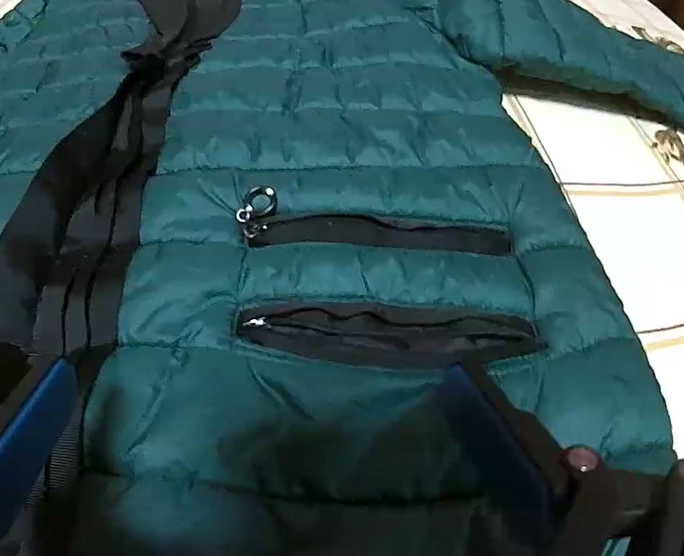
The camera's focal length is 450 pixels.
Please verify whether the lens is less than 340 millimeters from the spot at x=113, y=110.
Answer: yes
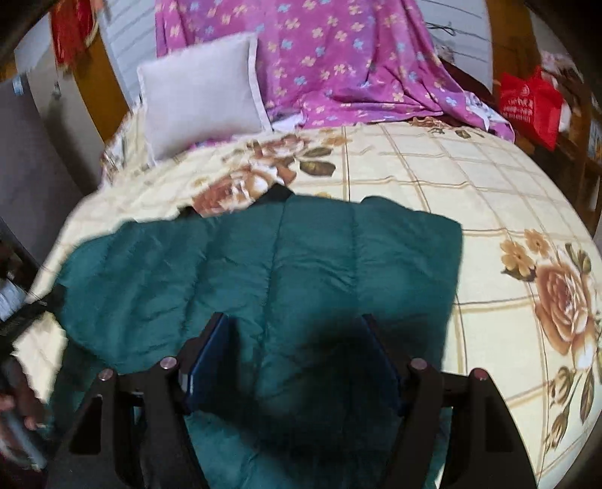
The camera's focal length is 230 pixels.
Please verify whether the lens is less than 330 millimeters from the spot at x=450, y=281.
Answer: yes
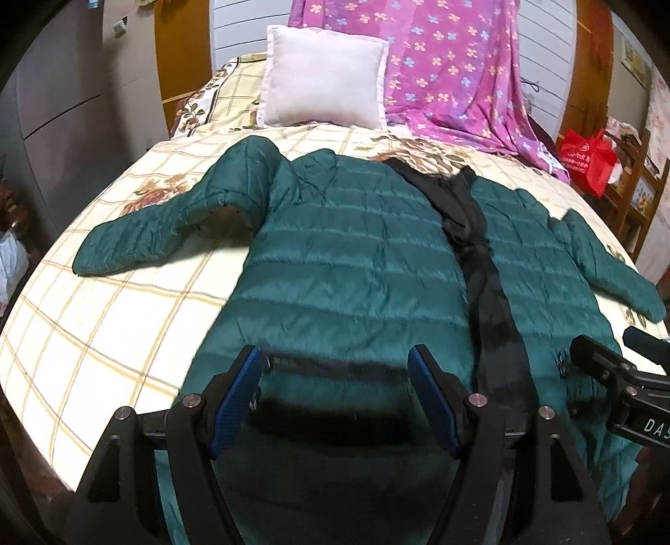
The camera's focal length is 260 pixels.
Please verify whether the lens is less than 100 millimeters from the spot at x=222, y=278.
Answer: no
